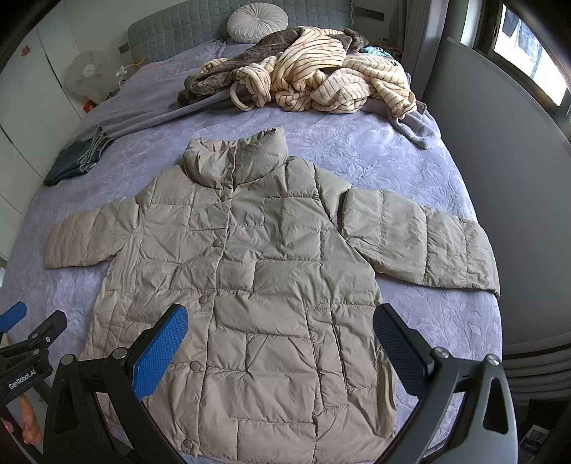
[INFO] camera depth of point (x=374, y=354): 26.7 centimeters.
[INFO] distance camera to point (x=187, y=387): 23.6 centimeters.
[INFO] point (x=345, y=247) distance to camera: 34.3 centimeters.
